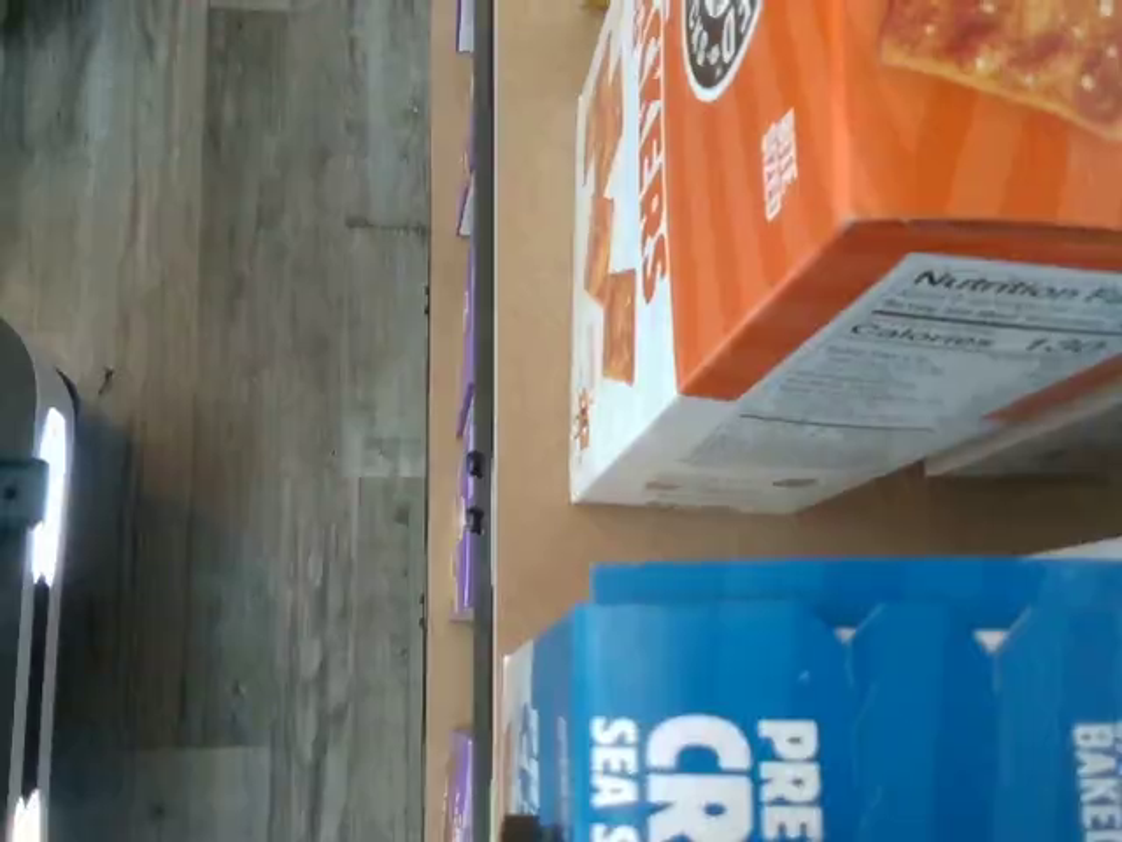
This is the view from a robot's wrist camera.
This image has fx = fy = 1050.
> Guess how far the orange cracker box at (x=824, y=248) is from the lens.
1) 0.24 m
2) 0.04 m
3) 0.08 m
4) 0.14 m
4
